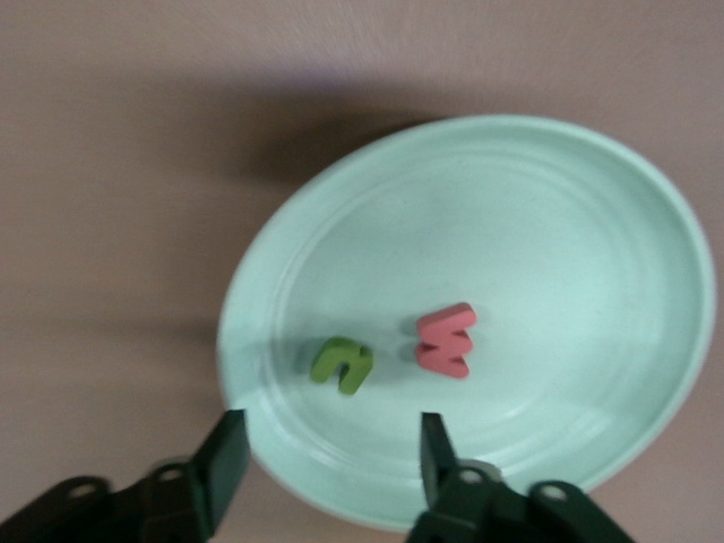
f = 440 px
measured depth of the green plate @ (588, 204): 17.1 cm.
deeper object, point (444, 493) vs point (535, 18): Point (535, 18).
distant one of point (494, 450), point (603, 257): Point (494, 450).
